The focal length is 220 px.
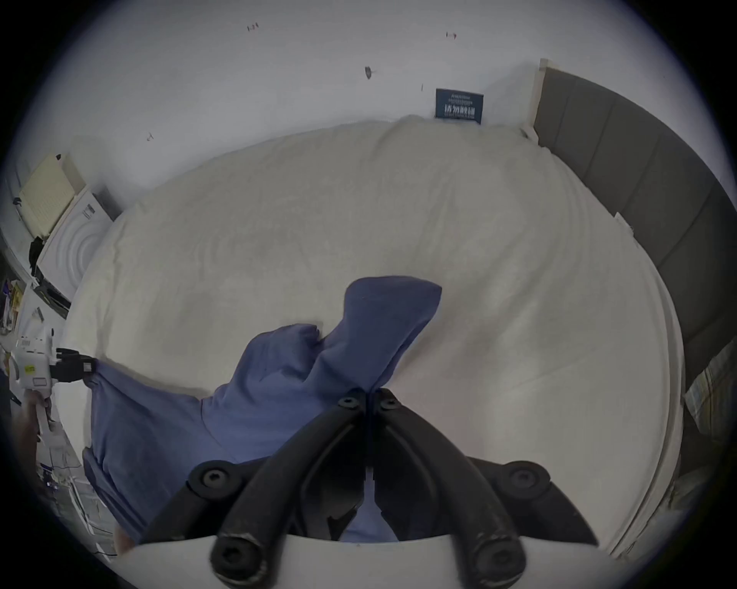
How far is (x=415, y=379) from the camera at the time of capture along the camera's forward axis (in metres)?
0.17

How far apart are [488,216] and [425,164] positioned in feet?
0.57

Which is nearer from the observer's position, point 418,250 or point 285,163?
point 418,250

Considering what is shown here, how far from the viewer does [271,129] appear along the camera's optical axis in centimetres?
60.1

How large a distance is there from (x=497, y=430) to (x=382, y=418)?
0.14 m

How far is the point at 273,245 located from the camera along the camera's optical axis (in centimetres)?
27.2

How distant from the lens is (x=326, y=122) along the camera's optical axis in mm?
607

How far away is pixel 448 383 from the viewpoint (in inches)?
6.61

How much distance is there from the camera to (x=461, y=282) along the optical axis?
0.703 ft

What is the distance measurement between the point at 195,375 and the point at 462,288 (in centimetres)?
31.2

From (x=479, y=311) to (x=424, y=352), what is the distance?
2.76 inches

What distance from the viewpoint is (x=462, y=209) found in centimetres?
27.4

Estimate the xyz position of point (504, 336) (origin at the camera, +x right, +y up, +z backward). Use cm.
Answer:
(13.0, -4.0, -18.0)

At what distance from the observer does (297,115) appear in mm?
571

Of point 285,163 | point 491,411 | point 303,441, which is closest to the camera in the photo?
point 303,441

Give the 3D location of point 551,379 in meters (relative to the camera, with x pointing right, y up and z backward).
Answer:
(0.177, -0.081, -0.152)

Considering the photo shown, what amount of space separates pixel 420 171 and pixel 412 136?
215mm

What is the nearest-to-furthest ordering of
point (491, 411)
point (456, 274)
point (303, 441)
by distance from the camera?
point (303, 441) → point (491, 411) → point (456, 274)

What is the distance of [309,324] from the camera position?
19.4cm

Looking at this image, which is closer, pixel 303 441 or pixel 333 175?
pixel 303 441

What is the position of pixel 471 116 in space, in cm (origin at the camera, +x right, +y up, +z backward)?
(37.3, 64.6, -55.5)

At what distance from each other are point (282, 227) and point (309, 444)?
0.29m

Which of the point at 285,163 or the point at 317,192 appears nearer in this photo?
the point at 317,192
